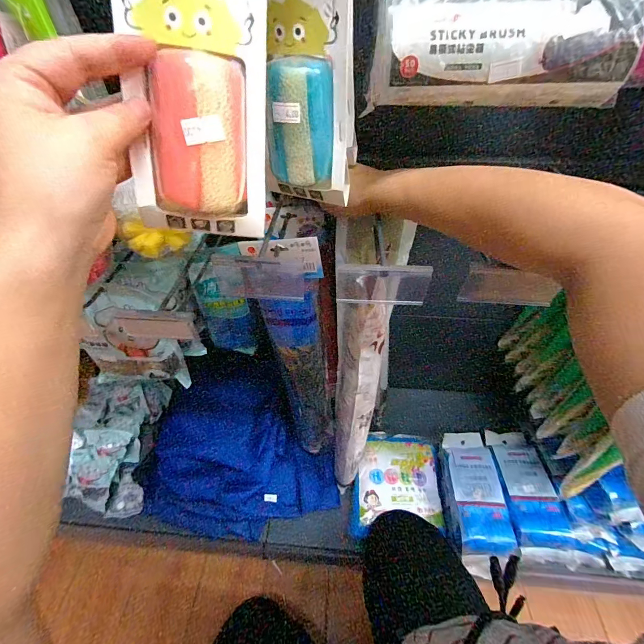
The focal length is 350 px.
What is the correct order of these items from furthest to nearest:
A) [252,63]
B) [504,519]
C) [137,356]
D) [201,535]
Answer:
[201,535]
[504,519]
[137,356]
[252,63]

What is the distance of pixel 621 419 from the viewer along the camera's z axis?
0.186 m

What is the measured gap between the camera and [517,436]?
0.742 m

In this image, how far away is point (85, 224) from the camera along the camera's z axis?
0.574 ft

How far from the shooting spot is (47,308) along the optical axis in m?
0.174

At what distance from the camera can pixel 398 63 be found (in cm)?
25.0

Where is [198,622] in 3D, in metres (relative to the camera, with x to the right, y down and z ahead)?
(-0.261, 0.637, 0.736)

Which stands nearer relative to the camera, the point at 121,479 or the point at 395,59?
the point at 395,59

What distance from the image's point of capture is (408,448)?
0.767 metres

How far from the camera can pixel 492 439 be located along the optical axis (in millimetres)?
755

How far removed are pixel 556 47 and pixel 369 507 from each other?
71.7 centimetres

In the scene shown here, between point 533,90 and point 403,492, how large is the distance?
67.8 cm

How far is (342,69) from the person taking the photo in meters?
0.236

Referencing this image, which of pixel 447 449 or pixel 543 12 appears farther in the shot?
pixel 447 449

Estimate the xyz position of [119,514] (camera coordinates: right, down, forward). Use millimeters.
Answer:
(-417, 395, 713)

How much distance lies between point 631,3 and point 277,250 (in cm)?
33.5

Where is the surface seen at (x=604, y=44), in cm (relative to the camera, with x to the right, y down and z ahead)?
(19.3, -19.0, 23.8)

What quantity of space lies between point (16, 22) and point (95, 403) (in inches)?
30.88

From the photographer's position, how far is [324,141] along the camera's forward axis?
0.890 feet

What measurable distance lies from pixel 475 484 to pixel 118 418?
31.57 inches

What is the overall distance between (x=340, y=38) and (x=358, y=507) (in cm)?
73.0

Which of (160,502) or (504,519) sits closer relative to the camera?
(504,519)

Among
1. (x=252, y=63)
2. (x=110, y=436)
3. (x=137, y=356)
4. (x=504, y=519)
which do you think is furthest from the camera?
(x=110, y=436)
